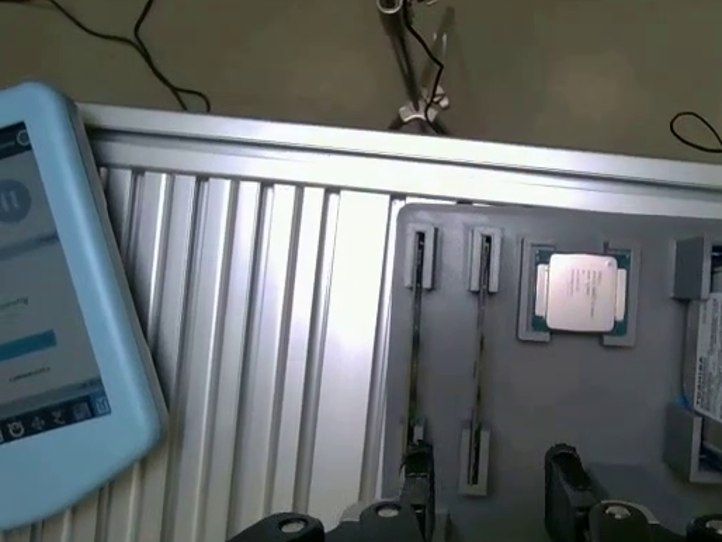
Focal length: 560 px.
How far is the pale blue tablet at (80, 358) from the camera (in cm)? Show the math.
Physical size ≈ 20.7 cm
Opposite edges: (80, 122), (80, 499)
Apparent size = 499 − 122 = 377 px
Depth = focal length × physical size / apparent size = 560 × 20.7 / 377 = 30.7 cm
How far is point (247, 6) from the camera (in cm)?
122.5
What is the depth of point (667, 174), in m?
0.32
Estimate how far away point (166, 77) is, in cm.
122.5
